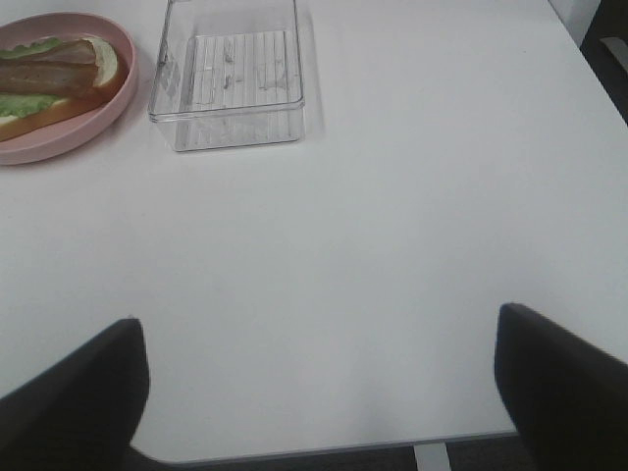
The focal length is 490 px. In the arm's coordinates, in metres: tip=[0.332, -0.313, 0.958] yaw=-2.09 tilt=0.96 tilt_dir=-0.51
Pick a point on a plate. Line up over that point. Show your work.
Plate: pixel (44, 142)
Spot straight below the gripper: below the picture
Offset right in the picture ≈ -0.229 m
Offset up in the picture ≈ 0.255 m
Picture right, in the arm's axes = (cos(yaw), sin(yaw)) = (cos(-2.09), sin(-2.09)) = (-0.496, -0.868)
Picture up, in the arm's axes = (-sin(yaw), cos(yaw)) = (0.868, -0.496)
Move = offset right × picture right + offset up × picture up = -0.229 × (-0.496, -0.868) + 0.255 × (0.868, -0.496) = (0.335, 0.072) m
New position = tip + move = (0.332, -0.313) + (0.335, 0.072) = (0.667, -0.241) m
Length of the move = √(0.335² + 0.072²) = 0.343 m
Lined up before moving (within 0.02 m)? 0.343 ≥ 0.02, so no
